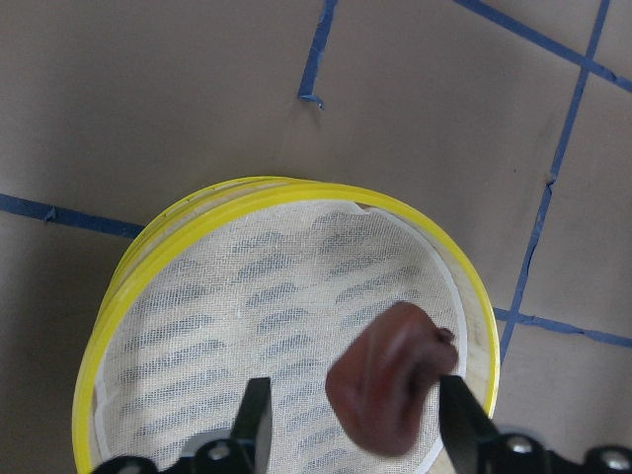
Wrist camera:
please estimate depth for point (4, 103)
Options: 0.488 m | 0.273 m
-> 0.273 m
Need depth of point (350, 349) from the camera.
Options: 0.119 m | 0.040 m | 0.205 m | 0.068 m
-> 0.205 m
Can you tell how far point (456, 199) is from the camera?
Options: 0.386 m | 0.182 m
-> 0.386 m
